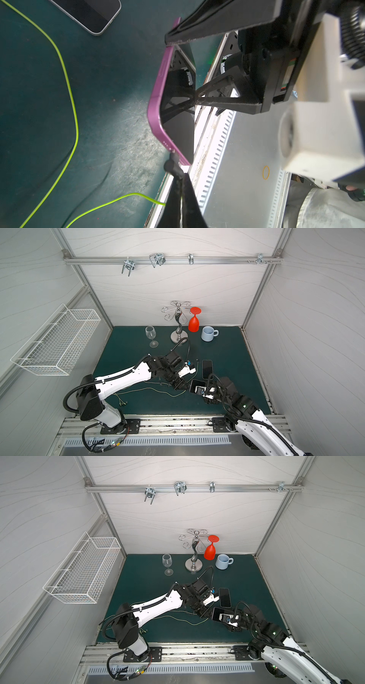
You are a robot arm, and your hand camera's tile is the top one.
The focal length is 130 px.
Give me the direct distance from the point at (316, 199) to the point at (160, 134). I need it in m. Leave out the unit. 0.936
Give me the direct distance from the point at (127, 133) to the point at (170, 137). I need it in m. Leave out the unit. 0.161
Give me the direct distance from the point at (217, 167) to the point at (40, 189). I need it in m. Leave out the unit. 0.323
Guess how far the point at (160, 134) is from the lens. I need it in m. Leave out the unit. 0.080
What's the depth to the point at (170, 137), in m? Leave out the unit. 0.089
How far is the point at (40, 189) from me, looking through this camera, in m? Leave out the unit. 0.170
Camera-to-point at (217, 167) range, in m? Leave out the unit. 0.328
